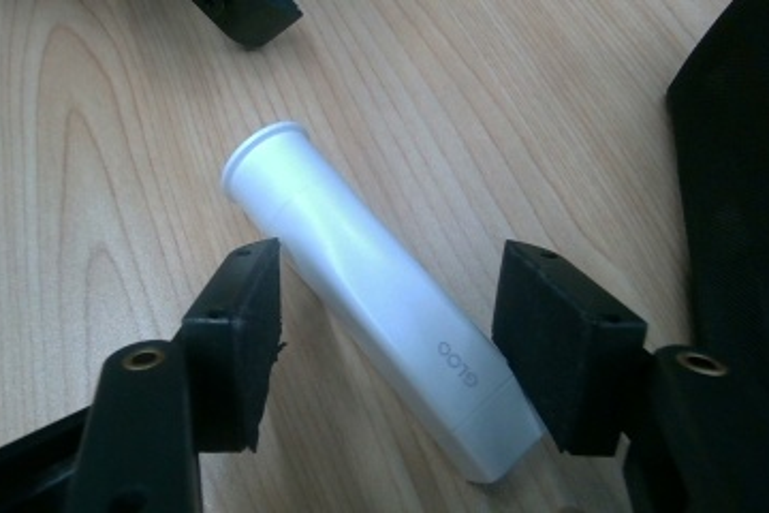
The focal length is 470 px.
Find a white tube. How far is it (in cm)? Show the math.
Pixel: (443, 366)
Endpoints: (250, 137), (518, 457)
Span in pixels = sqrt((518 - 250)^2 + (457 - 137)^2) = 417 px
Real span ≈ 8.8 cm
Distance from the camera = focal length * real span / span in pixels = 470 * 8.8 / 417 = 9.9 cm
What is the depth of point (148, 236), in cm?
12.3
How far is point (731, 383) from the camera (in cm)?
6.2
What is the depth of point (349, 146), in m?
0.14
